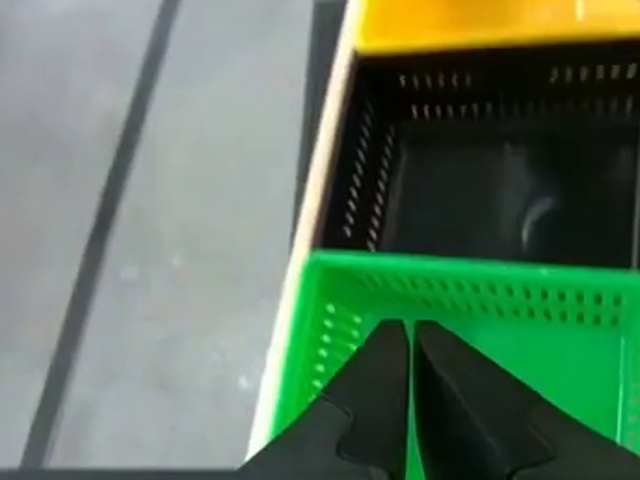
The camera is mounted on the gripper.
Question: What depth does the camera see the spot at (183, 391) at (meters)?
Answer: About 1.365 m from the camera.

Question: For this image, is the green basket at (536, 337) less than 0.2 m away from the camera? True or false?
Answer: False.

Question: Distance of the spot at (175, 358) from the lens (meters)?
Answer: That's 1.401 m.

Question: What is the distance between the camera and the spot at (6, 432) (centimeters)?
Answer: About 155.9 cm.

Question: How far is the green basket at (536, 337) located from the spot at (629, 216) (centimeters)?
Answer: Around 8.0 cm.

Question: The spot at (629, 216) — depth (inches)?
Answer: Maybe 11.7 in.

